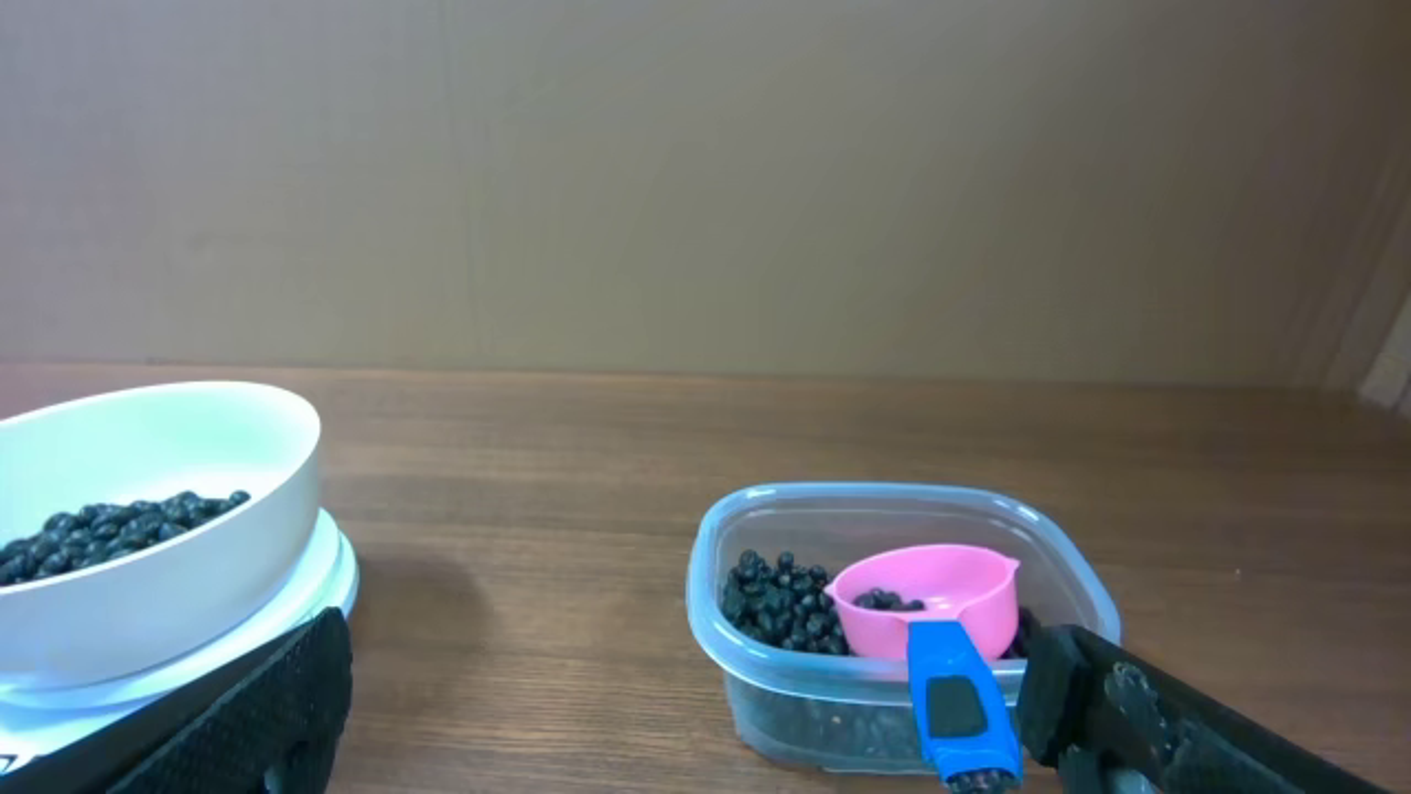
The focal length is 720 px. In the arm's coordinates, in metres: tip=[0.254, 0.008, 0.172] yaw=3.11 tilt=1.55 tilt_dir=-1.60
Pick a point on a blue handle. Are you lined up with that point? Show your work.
Blue handle: at (951, 704)
Spot straight below the gripper: below the image
Offset right in the image ≈ 0.072 m
Offset up in the image ≈ 0.074 m
Image right, in the arm's axes = (cos(yaw), sin(yaw)) = (cos(3.11), sin(3.11)) = (-1.000, 0.032)
Image up, in the arm's axes = (-sin(yaw), cos(yaw)) = (-0.032, -1.000)
Move = offset right × image right + offset up × image up = 0.072 × (-1.000, 0.032) + 0.074 × (-0.032, -1.000) = (-0.074, -0.072) m
New position = tip + move = (0.254, 0.008) + (-0.074, -0.072) = (0.180, -0.064) m
Length of the move = √((-0.074)² + (-0.072)²) = 0.103 m
Lined up (within 0.02 m)? 0.103 ≥ 0.02, so no
